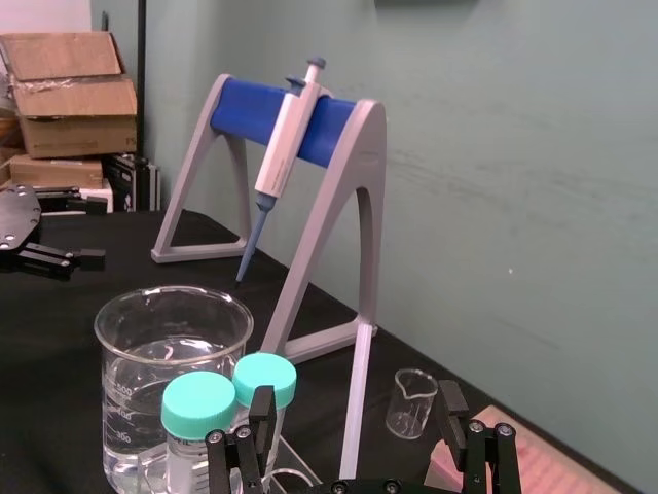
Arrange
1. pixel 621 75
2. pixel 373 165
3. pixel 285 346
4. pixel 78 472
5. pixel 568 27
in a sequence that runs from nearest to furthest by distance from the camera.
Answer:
pixel 78 472 < pixel 373 165 < pixel 285 346 < pixel 621 75 < pixel 568 27

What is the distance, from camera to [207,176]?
1.445 metres

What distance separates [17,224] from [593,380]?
2.403ft

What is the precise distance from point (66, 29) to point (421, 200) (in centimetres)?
240.1

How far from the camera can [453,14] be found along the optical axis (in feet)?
2.257

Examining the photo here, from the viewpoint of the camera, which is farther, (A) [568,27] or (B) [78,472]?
(A) [568,27]

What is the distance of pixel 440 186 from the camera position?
2.458ft

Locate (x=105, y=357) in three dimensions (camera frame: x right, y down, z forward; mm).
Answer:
(-130, 59, 229)

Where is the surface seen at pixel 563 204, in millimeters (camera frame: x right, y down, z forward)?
(346, -74, 602)

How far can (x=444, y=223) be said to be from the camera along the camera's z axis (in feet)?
2.463

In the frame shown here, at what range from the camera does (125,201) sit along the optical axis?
1737 mm

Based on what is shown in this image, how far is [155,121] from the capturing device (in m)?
1.706

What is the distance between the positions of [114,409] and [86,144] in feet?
5.831

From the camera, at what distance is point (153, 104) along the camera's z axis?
1.699 meters

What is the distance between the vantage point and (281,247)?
3.750 ft

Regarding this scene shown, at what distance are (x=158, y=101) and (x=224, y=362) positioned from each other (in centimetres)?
171.9

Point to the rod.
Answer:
(355, 391)

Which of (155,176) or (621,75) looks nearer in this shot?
(621,75)
